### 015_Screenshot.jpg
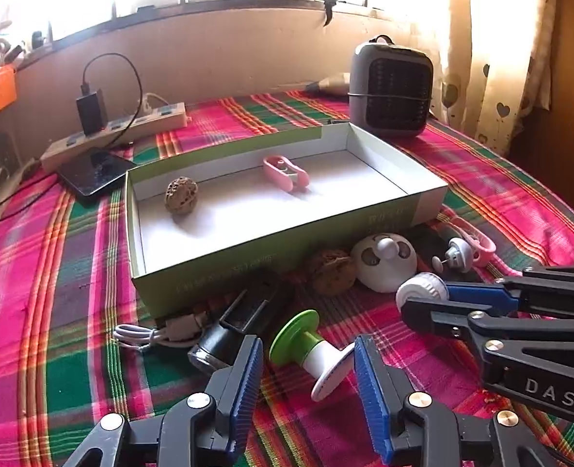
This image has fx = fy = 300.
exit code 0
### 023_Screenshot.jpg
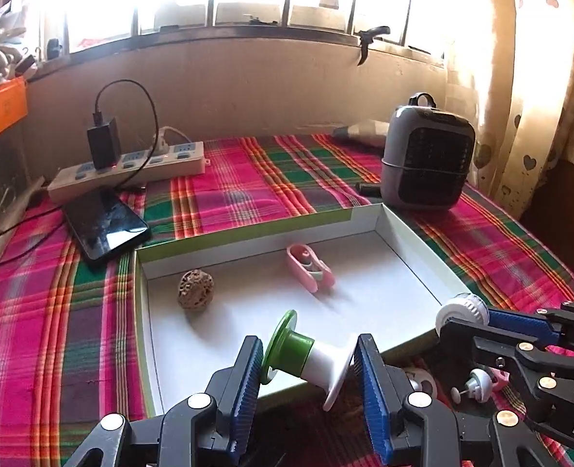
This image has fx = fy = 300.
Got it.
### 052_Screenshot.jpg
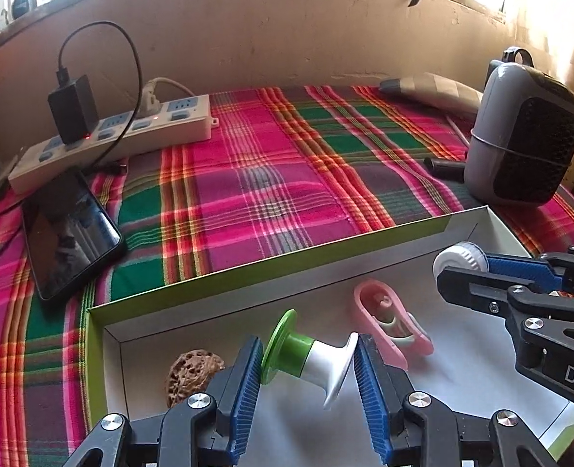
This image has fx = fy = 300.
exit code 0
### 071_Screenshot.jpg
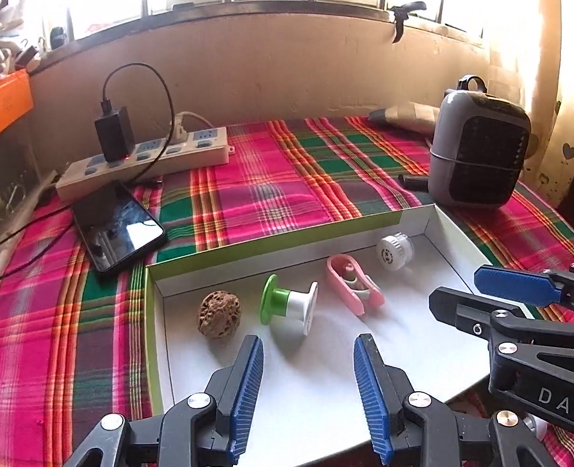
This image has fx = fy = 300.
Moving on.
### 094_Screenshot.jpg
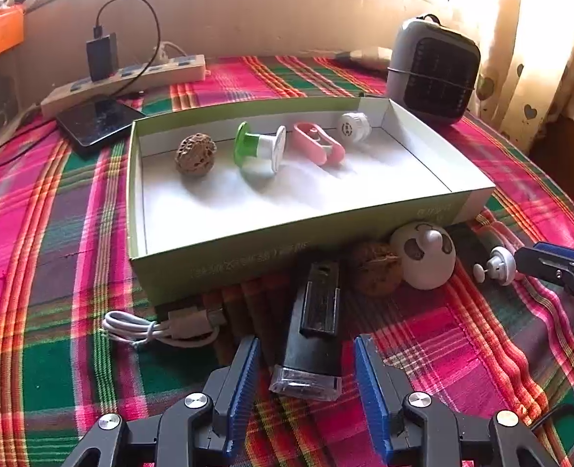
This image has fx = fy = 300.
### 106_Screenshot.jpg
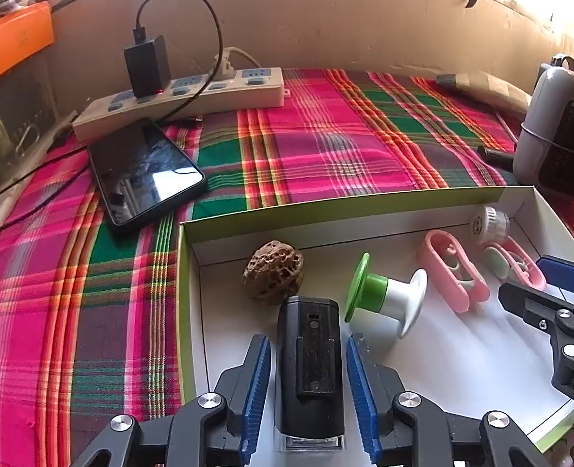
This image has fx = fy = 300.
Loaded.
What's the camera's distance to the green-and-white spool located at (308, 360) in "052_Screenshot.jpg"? The green-and-white spool located at (308, 360) in "052_Screenshot.jpg" lies at roughly 10.5 cm from the camera.
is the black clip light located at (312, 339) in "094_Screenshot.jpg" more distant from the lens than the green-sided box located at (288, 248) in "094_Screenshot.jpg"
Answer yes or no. No
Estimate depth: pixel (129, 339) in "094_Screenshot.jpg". Pixel (129, 339) in "094_Screenshot.jpg" sits 12.1 cm from the camera.
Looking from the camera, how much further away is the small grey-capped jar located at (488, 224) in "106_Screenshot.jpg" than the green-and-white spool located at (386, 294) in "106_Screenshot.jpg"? From the viewpoint, the small grey-capped jar located at (488, 224) in "106_Screenshot.jpg" is farther than the green-and-white spool located at (386, 294) in "106_Screenshot.jpg" by approximately 3.0 cm.
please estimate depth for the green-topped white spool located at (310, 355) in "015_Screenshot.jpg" The estimated depth of the green-topped white spool located at (310, 355) in "015_Screenshot.jpg" from the camera is 12.4 cm.
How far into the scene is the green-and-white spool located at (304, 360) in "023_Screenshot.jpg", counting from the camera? The estimated depth of the green-and-white spool located at (304, 360) in "023_Screenshot.jpg" from the camera is 10.5 cm.
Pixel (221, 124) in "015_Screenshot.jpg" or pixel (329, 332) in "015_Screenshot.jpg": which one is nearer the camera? Of pixel (221, 124) in "015_Screenshot.jpg" and pixel (329, 332) in "015_Screenshot.jpg", the lower depth value goes to pixel (329, 332) in "015_Screenshot.jpg".
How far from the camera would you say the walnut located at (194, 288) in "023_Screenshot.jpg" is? The walnut located at (194, 288) in "023_Screenshot.jpg" is at a depth of 20.5 cm.
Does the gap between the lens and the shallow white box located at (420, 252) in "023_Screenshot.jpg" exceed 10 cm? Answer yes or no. Yes
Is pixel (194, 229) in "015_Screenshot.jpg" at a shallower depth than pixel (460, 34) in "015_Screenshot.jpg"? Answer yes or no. Yes
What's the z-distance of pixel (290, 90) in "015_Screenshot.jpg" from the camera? The z-distance from the camera to pixel (290, 90) in "015_Screenshot.jpg" is 59.1 cm.
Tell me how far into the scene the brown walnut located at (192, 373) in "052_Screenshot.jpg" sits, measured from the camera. The distance from the camera to the brown walnut located at (192, 373) in "052_Screenshot.jpg" is 10.2 cm.
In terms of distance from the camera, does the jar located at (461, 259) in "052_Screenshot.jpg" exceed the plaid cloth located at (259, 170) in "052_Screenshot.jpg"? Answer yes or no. No
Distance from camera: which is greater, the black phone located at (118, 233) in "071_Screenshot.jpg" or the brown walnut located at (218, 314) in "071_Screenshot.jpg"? Measured from the camera, the farther of the black phone located at (118, 233) in "071_Screenshot.jpg" and the brown walnut located at (218, 314) in "071_Screenshot.jpg" is the black phone.
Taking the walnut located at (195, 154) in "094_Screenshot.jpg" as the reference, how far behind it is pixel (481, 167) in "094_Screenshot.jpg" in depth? Subtracting the depth of the walnut located at (195, 154) in "094_Screenshot.jpg" from that of pixel (481, 167) in "094_Screenshot.jpg" gives 9.3 cm.
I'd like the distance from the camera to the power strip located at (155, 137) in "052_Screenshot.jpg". The z-distance from the camera to the power strip located at (155, 137) in "052_Screenshot.jpg" is 26.5 cm.
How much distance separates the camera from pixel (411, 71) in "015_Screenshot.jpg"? The depth of pixel (411, 71) in "015_Screenshot.jpg" is 32.3 cm.
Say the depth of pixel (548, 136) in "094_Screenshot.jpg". Pixel (548, 136) in "094_Screenshot.jpg" appears at a camera distance of 68.6 cm.
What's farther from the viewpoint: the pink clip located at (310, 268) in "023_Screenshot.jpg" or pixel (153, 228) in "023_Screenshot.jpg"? Comparing how far the pink clip located at (310, 268) in "023_Screenshot.jpg" and pixel (153, 228) in "023_Screenshot.jpg" are from the camera, the farther is pixel (153, 228) in "023_Screenshot.jpg".
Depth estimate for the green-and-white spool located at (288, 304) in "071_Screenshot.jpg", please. Relative to the camera, the green-and-white spool located at (288, 304) in "071_Screenshot.jpg" sits at a depth of 17.7 cm.
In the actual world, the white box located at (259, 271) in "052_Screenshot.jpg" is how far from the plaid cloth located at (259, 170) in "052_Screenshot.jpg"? A straight line from the white box located at (259, 271) in "052_Screenshot.jpg" to the plaid cloth located at (259, 170) in "052_Screenshot.jpg" would be 12.8 cm long.
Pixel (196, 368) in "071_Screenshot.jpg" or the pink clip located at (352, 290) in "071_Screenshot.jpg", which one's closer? Comparing how far the pink clip located at (352, 290) in "071_Screenshot.jpg" and pixel (196, 368) in "071_Screenshot.jpg" are from the camera, the nearer is pixel (196, 368) in "071_Screenshot.jpg".
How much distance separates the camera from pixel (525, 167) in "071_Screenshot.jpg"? The scene depth at pixel (525, 167) in "071_Screenshot.jpg" is 39.0 cm.
